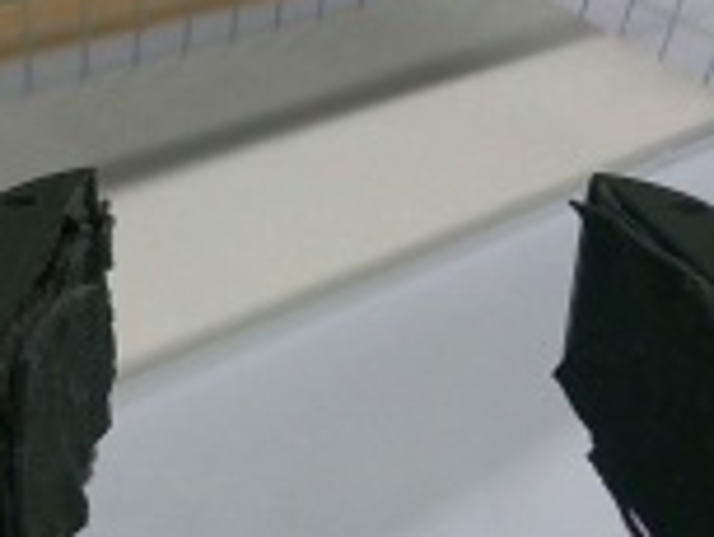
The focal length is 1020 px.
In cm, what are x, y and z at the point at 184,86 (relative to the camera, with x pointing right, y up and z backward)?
(-7.4, 7.7, -42.3)

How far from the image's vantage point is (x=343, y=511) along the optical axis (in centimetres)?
29.1

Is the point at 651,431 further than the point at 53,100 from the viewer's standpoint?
No

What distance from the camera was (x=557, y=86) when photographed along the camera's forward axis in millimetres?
465

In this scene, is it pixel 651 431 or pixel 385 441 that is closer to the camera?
pixel 651 431

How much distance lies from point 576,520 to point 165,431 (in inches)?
4.78

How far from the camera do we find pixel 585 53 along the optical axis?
0.494 metres

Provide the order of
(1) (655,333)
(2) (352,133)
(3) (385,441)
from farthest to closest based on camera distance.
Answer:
(2) (352,133), (3) (385,441), (1) (655,333)

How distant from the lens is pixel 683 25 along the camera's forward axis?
0.561 m

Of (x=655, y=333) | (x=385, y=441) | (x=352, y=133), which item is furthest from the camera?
(x=352, y=133)

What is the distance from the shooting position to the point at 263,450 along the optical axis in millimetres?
302

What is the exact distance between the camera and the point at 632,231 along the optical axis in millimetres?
96

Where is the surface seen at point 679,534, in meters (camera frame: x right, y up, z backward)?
(0.027, -0.023, -0.091)

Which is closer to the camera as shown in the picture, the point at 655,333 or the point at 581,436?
the point at 655,333

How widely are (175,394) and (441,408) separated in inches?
3.29

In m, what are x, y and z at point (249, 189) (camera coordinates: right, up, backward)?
(-0.041, 0.030, -0.375)

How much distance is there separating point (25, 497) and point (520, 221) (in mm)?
340

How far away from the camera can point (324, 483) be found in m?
0.297

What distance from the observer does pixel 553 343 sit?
14.02 inches

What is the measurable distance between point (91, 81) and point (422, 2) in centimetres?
18.4

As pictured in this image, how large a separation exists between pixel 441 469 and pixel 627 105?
22.4 cm

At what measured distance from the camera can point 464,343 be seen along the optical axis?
0.349 metres

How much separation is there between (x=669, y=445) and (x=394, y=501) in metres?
0.212
